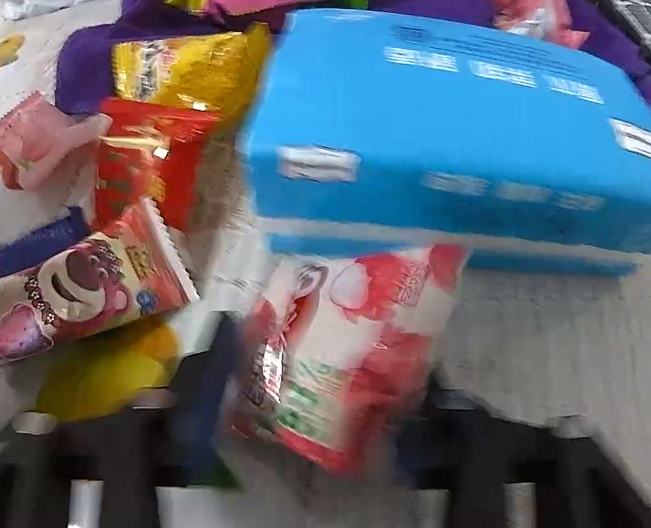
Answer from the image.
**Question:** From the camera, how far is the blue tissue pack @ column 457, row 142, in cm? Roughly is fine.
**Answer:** approx. 10 centimeters

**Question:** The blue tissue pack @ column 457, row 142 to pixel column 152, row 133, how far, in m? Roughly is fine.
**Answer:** approx. 0.10 meters

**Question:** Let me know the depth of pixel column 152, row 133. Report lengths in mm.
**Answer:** approx. 127 millimeters

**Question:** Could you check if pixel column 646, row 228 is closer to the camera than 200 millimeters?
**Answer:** yes

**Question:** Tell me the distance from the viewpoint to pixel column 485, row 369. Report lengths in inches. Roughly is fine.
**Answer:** approx. 5 inches

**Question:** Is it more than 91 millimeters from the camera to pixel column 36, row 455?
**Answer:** no

